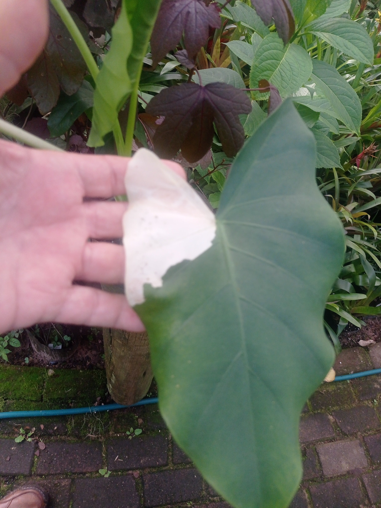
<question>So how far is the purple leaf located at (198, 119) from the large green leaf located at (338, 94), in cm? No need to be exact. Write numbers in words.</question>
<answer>Twenty-four centimetres</answer>
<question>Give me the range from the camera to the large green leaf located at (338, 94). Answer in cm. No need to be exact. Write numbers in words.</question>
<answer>Sixty-four centimetres</answer>
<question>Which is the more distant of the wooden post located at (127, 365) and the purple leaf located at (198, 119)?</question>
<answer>The wooden post</answer>
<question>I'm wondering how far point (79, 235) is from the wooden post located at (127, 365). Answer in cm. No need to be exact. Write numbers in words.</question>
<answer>Thirty-six centimetres</answer>
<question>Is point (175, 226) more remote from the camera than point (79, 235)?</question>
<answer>No</answer>
